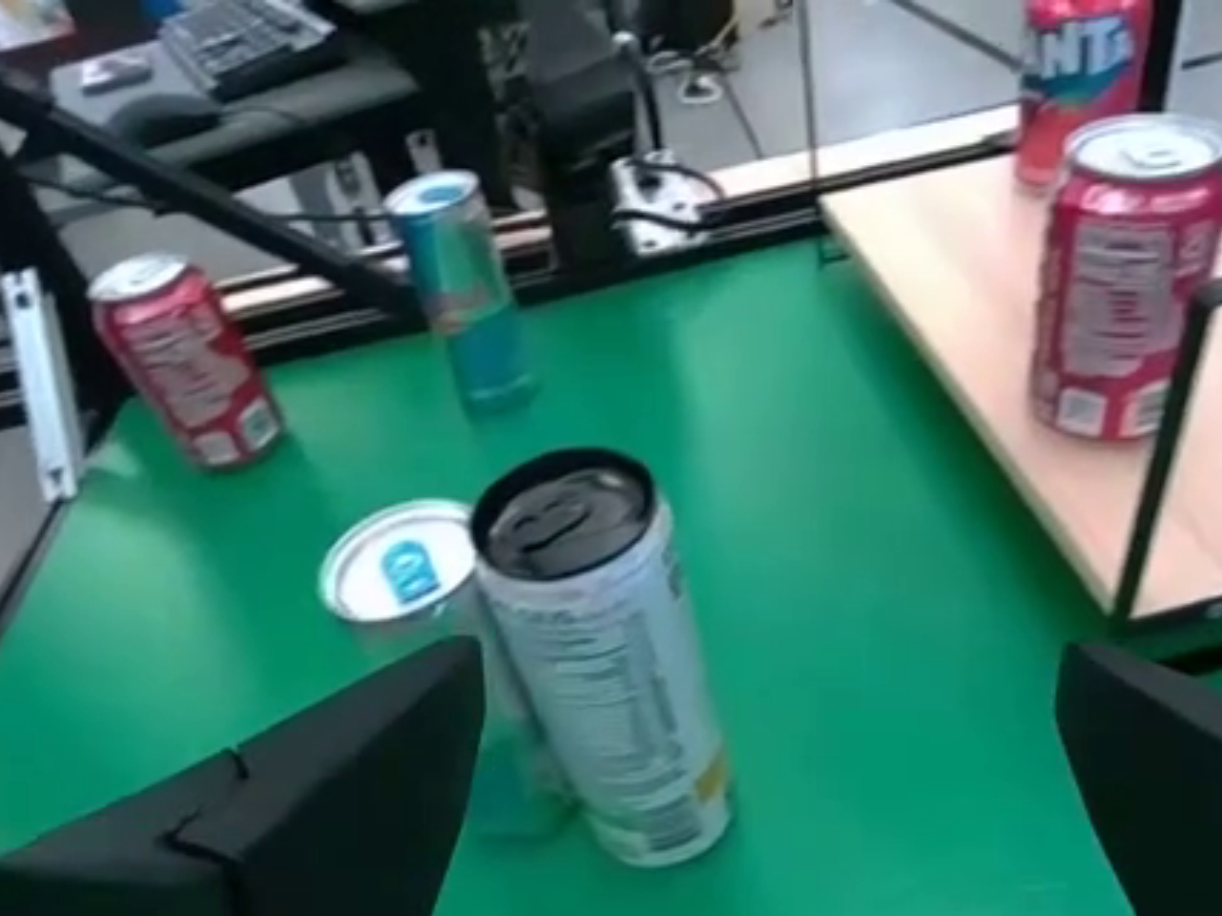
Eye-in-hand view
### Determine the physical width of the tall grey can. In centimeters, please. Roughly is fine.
Roughly 5 cm

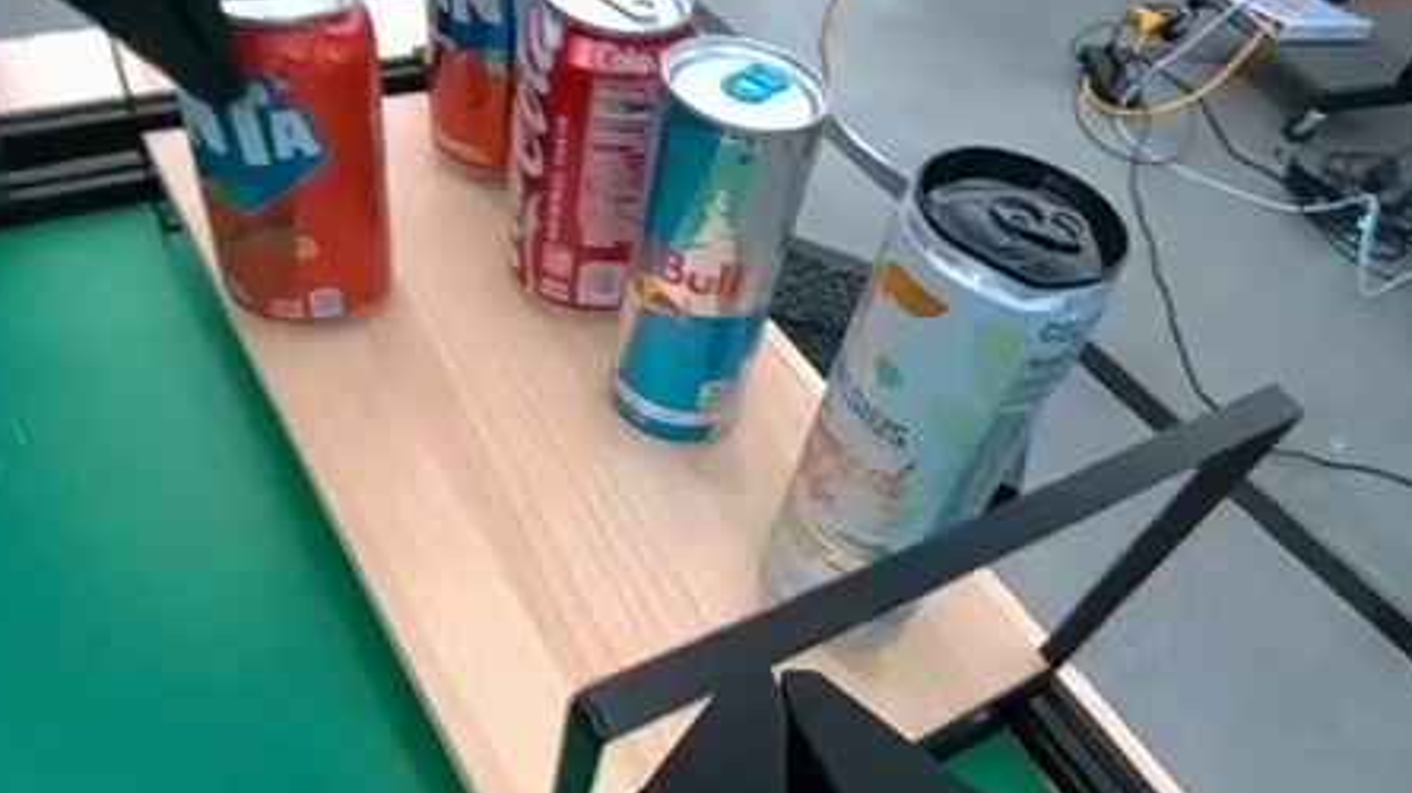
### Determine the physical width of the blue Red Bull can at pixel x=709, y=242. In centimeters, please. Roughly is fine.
Roughly 5 cm

